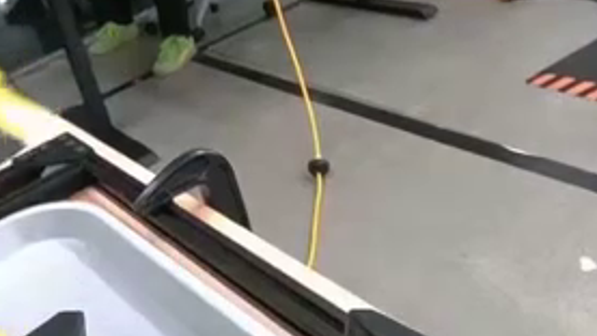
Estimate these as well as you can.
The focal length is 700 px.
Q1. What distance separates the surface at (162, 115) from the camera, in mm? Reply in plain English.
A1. The z-distance from the camera to the surface at (162, 115) is 2724 millimetres.

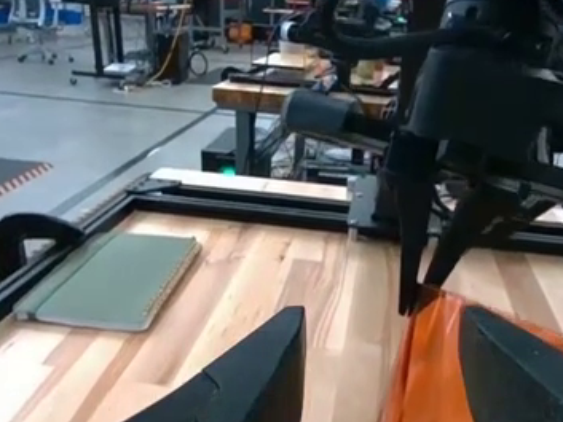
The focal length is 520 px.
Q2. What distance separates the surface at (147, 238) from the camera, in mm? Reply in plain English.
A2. The z-distance from the camera to the surface at (147, 238) is 644 millimetres.

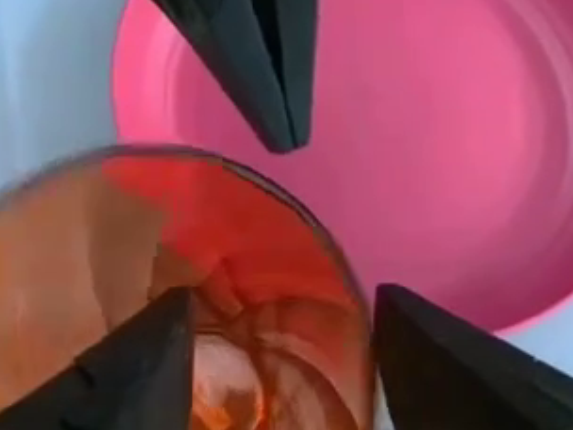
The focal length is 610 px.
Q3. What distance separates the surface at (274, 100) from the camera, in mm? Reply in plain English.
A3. The z-distance from the camera to the surface at (274, 100) is 147 millimetres.

